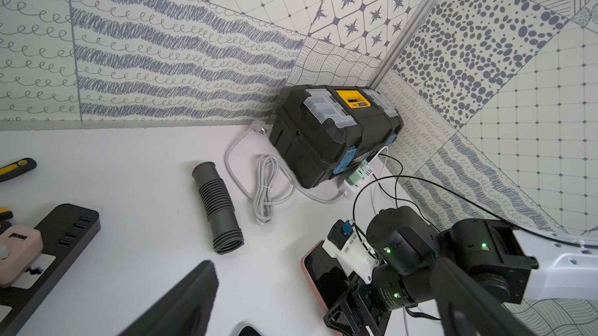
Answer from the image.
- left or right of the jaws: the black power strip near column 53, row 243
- Should be left.
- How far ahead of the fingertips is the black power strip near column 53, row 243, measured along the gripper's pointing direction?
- About 13.8 cm, forward only.
